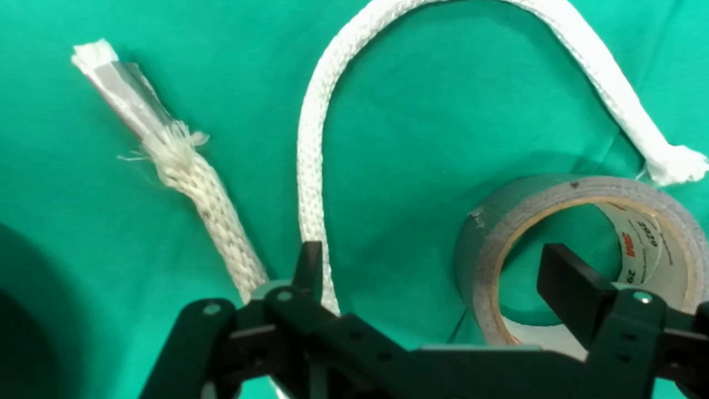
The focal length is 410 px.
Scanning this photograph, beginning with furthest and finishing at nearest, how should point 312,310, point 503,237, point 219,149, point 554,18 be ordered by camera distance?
point 219,149
point 554,18
point 503,237
point 312,310

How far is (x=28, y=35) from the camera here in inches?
8.69

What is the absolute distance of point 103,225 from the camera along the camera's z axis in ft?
0.767

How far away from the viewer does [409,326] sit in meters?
0.227

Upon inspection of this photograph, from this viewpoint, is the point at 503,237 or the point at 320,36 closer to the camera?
the point at 503,237

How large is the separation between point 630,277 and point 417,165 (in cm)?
12.4

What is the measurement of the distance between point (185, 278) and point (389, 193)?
0.416ft

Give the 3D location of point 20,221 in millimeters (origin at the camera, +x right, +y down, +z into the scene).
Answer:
(-196, 11, 238)

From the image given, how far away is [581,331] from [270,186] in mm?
159

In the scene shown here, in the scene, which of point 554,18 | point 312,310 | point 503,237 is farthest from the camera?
point 554,18

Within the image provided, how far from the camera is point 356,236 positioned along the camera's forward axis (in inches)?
8.81

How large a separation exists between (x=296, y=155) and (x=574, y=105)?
146 millimetres

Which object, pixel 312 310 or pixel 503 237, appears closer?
pixel 312 310

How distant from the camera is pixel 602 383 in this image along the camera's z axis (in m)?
0.075

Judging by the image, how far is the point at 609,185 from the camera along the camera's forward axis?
0.167 m

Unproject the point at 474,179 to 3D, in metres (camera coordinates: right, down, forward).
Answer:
(0.063, -0.012, 0.215)

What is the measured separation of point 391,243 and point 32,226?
20.9 centimetres

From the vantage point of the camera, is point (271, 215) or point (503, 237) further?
point (271, 215)

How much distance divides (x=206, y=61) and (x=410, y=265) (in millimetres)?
155

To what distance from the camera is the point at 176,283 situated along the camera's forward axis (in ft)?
0.771

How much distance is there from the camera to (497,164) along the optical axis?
8.40 inches

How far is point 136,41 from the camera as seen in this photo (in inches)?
8.58

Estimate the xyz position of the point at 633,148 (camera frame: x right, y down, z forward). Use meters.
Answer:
(0.142, -0.028, 0.208)
